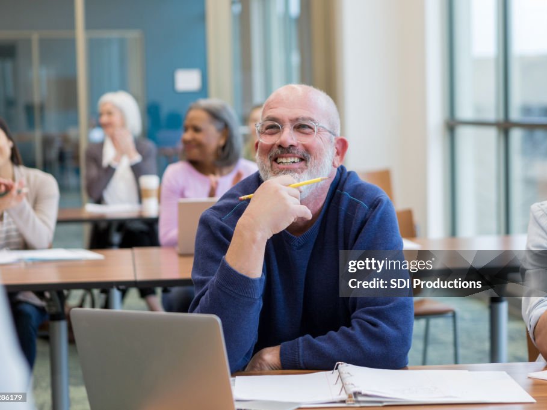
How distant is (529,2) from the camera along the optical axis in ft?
14.7

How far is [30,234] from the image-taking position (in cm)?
332

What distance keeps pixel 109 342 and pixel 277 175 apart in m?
0.75

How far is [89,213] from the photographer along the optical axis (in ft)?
15.8

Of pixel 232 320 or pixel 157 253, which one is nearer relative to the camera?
pixel 232 320

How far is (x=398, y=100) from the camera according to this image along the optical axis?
20.6ft

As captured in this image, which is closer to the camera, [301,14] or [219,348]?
[219,348]

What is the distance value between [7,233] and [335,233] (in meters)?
1.99

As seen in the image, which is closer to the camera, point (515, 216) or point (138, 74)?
point (515, 216)

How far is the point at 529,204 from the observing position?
4629 mm

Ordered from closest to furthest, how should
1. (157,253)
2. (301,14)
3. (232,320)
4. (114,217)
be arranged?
(232,320) → (157,253) → (114,217) → (301,14)

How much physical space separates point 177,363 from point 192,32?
5.88 metres

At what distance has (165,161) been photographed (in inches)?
274

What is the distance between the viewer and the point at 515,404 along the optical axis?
53.2 inches

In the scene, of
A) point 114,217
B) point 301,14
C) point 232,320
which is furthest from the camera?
point 301,14

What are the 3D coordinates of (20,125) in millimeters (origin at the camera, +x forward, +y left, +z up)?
(7410, 2493, 779)

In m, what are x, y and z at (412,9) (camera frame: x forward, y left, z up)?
(5.97, -1.11, 1.56)

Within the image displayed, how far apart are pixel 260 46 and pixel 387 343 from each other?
17.5 feet

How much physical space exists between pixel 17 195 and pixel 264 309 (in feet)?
5.92

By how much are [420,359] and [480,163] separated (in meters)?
1.89

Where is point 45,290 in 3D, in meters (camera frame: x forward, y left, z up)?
(2.67, 0.81, -0.30)

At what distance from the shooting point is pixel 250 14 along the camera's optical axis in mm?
6595

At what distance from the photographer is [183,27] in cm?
679
